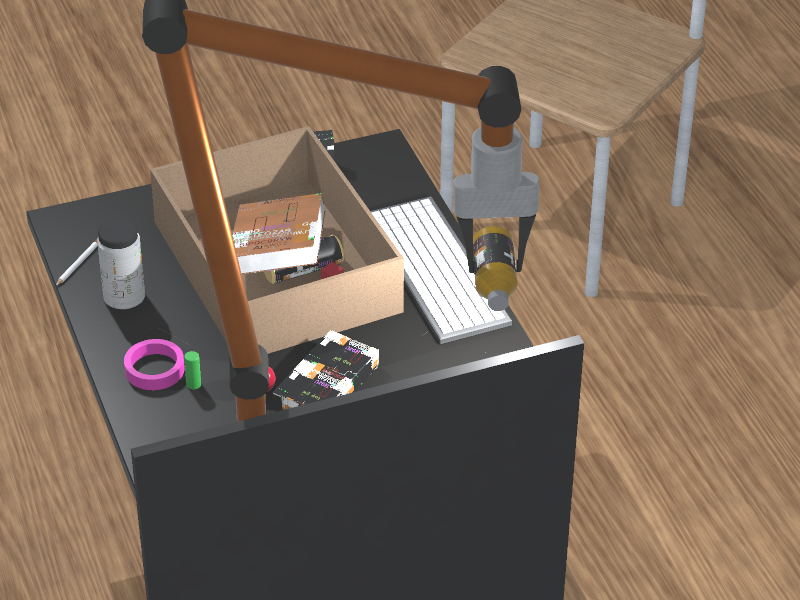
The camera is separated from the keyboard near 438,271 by 3.82 m.
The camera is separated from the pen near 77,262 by 3.84 m.
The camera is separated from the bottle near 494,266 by 3.24 m.
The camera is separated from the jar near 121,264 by 3.69 m.
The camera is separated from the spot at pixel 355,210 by 3.82 m.
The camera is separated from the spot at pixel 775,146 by 5.22 m.
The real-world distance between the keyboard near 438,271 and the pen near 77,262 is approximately 0.62 m.
